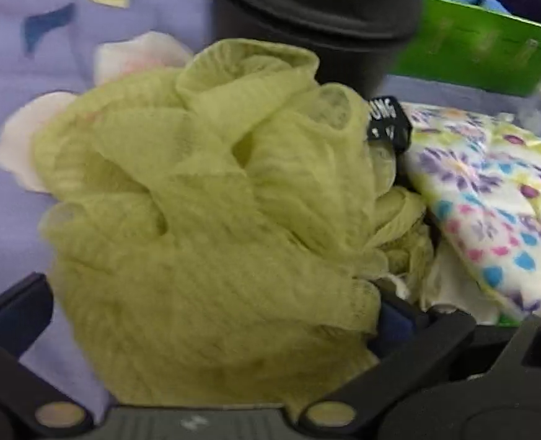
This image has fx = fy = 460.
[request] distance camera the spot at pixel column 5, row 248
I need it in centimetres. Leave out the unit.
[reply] 17.5
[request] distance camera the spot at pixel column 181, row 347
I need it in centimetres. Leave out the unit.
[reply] 11.5
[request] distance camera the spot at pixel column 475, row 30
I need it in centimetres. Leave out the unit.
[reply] 25.1
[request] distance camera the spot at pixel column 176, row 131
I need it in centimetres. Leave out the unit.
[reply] 11.4
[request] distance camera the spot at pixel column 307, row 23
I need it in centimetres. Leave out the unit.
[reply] 13.1
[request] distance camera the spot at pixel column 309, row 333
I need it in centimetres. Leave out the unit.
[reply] 11.6
